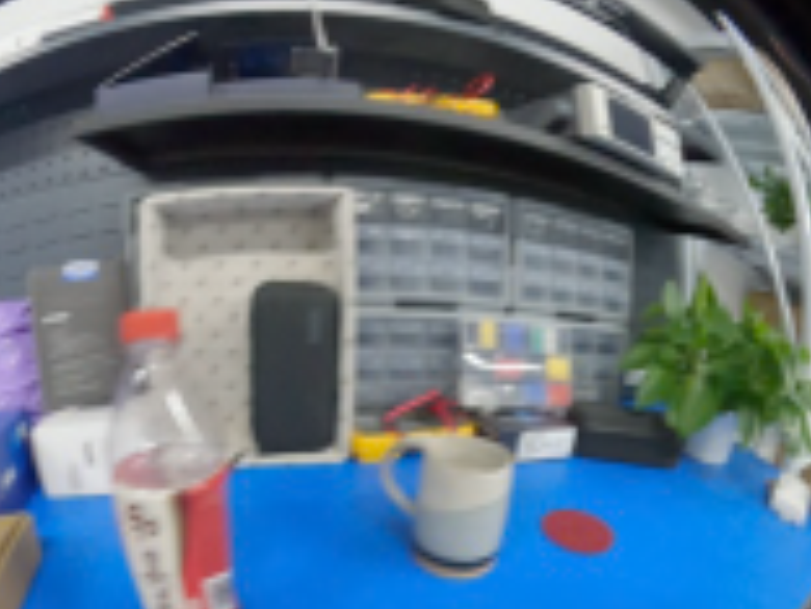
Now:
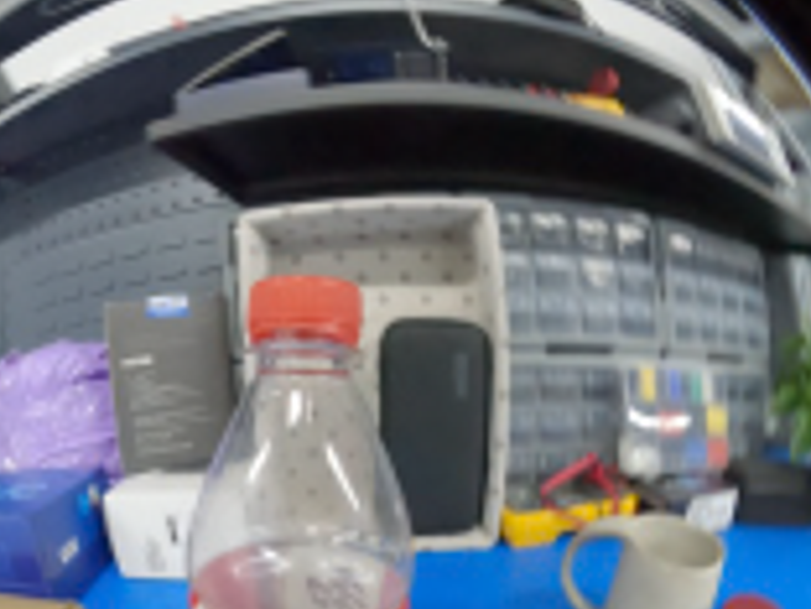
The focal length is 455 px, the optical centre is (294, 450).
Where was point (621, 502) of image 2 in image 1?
[457, 429]
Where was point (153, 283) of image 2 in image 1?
[64, 243]
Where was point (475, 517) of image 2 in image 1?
[328, 438]
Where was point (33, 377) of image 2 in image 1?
out of view
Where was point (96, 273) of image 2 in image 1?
[11, 235]
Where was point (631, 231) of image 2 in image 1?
[487, 209]
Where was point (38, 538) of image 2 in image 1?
out of view
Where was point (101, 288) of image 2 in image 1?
[15, 249]
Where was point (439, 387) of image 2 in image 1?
[297, 336]
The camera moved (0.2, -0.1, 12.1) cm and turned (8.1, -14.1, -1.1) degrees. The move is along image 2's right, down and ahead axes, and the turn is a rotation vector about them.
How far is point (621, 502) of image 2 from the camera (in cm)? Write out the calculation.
Same point in image 1: (457, 429)
Lens distortion: too large to triangulate
Depth ≈ 40.2 cm
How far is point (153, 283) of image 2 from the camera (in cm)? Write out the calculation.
Same point in image 1: (64, 243)
Lens distortion: too large to triangulate
Depth ≈ 68.5 cm
